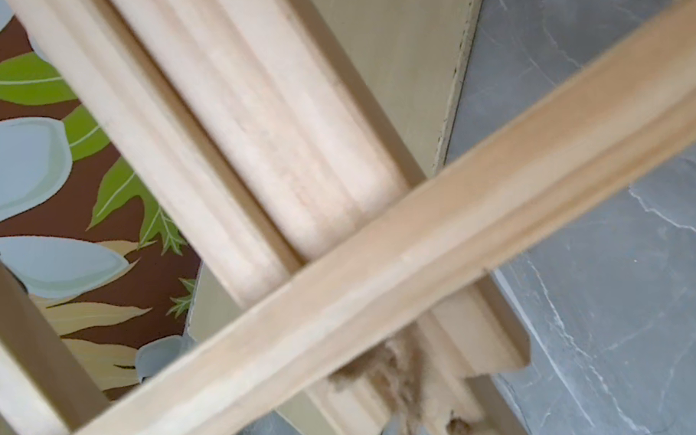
How far is the surface at (397, 190) from me, looking through this camera in cm? Leave out the unit.
9.2

In this photo, does the ledge bar at (524, 181) lie less than 10 cm from the point the shot was taken from? True or false?
true

The surface at (688, 69) and the ledge bar at (524, 181): distance in cm? Leave out the unit.
2.4

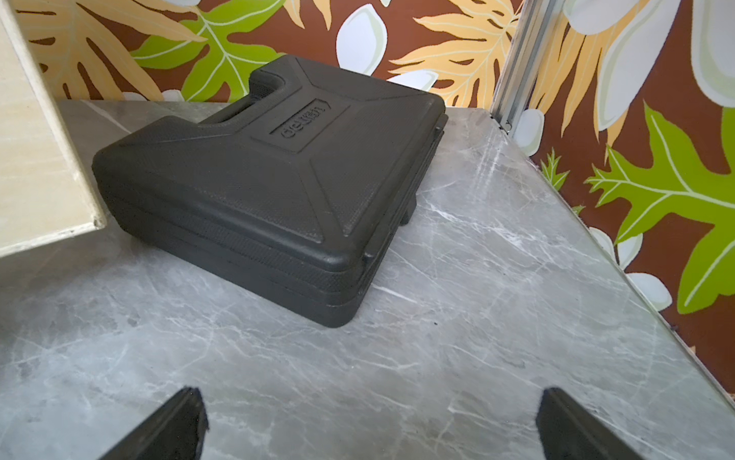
How far is the black case at (276, 180) from me, looking through this camera in cm? Leave out the unit.
21.4

In this photo, does the surface at (449, 208) lie less than 10 cm from the point the shot was taken from? True or false?
false

The surface at (297, 83) and the black case at (276, 180): distance in cm? Leave out the unit.
14.2

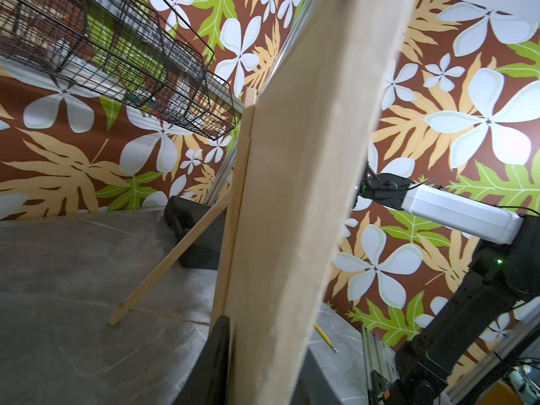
How far is the surface at (36, 385) from me, looking through this camera in cm? Leave out the unit.
23.0

In this photo, does the surface at (173, 163) lie less than 90 cm from the point the shot was taken from? True or false?
true

The surface at (36, 385) and the surface at (469, 149): distance in cm? Leave out the unit.
101.1

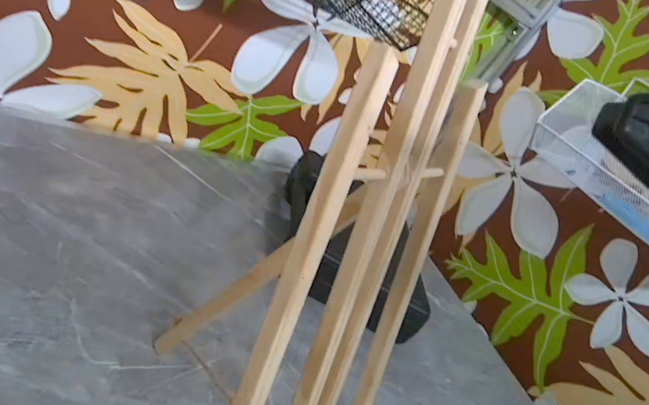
How far is the surface at (516, 36) from me, looking through this camera in cm? Leave out the unit.
91.7

In this photo, does the surface at (175, 64) lie less than 80 cm from the point the shot was taken from? True or false?
true

The surface at (516, 36) and the surface at (508, 184): distance in cm? Leave out the unit.
23.8

